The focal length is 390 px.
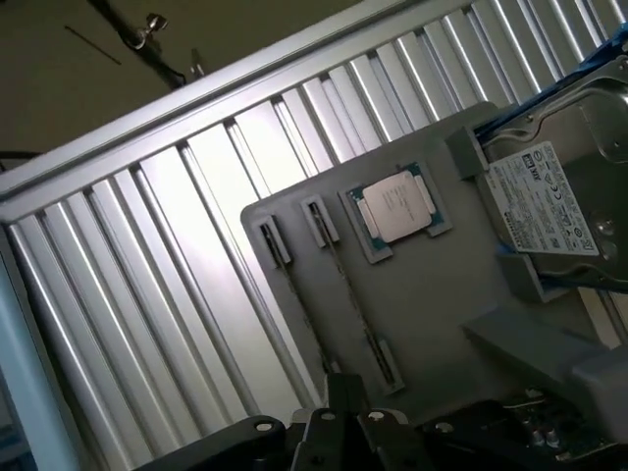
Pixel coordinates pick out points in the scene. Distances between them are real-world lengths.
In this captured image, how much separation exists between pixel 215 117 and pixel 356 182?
11.8cm

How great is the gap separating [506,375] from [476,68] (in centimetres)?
23.2

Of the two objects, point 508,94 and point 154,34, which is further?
point 154,34

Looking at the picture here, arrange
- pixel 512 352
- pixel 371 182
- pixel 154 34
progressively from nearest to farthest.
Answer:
pixel 512 352 < pixel 371 182 < pixel 154 34

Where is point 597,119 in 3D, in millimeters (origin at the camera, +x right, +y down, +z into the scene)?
(115, -49, 155)

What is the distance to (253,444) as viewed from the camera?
0.312ft

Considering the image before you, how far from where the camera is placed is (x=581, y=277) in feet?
0.691

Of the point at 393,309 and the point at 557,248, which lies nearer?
the point at 557,248

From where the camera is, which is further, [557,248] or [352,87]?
[352,87]

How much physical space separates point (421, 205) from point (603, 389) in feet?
0.500

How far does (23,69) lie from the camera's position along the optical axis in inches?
46.34

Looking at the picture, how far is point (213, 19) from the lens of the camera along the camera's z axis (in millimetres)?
1153

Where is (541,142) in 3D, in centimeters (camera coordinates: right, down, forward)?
(11.4, -4.9, 19.2)

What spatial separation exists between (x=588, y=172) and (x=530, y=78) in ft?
0.522

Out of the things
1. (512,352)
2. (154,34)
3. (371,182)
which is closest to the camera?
(512,352)

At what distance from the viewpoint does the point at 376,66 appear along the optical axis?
0.297m

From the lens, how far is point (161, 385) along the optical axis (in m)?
0.291

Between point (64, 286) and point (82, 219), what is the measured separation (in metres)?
0.053

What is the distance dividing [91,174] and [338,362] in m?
0.233

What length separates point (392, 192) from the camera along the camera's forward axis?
10.63 inches

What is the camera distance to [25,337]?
258mm

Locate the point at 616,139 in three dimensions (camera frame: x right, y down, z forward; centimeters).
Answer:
(11.9, -4.0, 15.0)

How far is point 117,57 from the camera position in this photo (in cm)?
117.0
